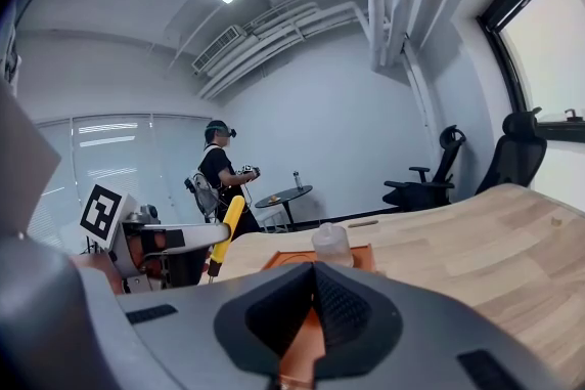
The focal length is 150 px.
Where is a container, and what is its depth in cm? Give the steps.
Position in the image: (330, 244)
Endpoints: (313, 246), (349, 244)
Size in the image = √((349 − 313)² + (246 − 244)²) = 36 px
Physical size ≈ 6.5 cm
Distance from the camera = focal length × physical size ÷ size in the image = 150 × 6.5 ÷ 36 = 27.1 cm
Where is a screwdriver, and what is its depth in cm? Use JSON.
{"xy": [228, 219], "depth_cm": 19.1}
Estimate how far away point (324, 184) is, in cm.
222.4
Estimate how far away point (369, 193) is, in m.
2.040
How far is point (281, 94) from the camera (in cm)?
210.6
